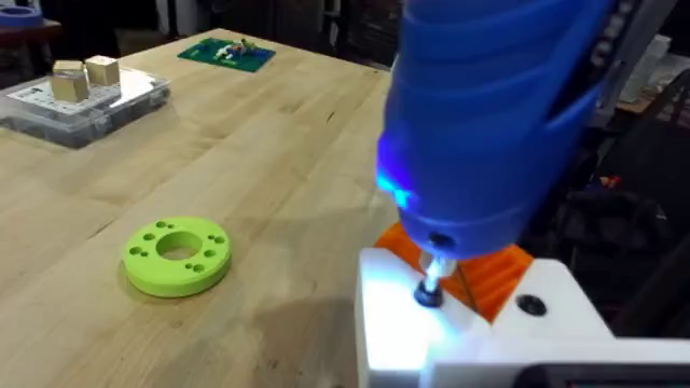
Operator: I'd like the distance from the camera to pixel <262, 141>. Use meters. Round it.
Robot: around 0.57m
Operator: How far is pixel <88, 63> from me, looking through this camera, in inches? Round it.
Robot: around 21in
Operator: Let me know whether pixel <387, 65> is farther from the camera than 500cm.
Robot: no
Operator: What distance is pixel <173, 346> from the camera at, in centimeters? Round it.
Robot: around 29cm
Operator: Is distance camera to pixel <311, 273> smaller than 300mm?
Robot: no
